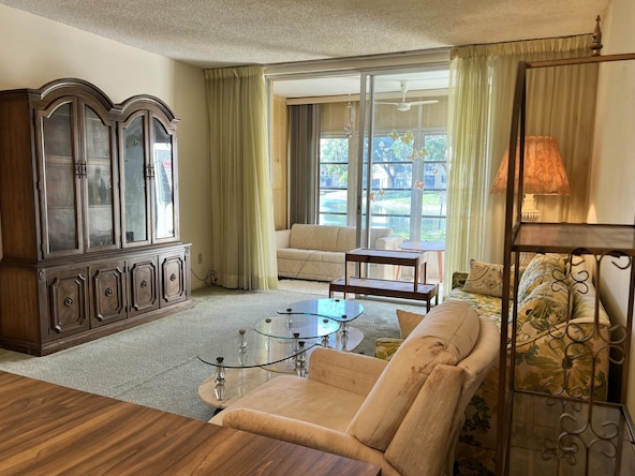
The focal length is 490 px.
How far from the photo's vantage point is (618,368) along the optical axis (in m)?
2.09

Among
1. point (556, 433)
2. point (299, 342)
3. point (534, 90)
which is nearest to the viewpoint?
point (556, 433)

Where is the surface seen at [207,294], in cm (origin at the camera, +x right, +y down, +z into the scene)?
(-126, 65, 563)

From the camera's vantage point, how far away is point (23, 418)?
1.01 m

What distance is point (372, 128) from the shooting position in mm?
5326

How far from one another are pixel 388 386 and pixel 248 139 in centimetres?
467

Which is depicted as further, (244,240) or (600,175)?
(244,240)

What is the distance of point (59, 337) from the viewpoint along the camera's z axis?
3.68 m

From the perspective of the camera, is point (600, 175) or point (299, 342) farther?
point (600, 175)

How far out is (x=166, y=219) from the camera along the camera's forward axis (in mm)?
4804

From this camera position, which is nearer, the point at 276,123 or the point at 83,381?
the point at 83,381

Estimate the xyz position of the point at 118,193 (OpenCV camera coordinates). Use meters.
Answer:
(-1.72, -0.38, 4.23)

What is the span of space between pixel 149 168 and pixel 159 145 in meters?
0.30

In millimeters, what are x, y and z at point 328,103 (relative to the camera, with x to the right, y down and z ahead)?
(177, -2130, 7769)

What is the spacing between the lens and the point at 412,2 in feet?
11.5

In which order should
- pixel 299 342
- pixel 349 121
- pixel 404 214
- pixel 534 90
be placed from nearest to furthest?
pixel 299 342, pixel 534 90, pixel 404 214, pixel 349 121

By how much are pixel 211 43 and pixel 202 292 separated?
2737mm

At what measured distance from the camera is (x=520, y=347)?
1.92 m

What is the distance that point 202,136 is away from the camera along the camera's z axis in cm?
584

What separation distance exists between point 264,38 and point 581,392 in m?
3.82

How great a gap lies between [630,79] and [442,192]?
2.80 metres

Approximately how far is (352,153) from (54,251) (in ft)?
16.1

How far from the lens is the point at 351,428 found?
1452 mm
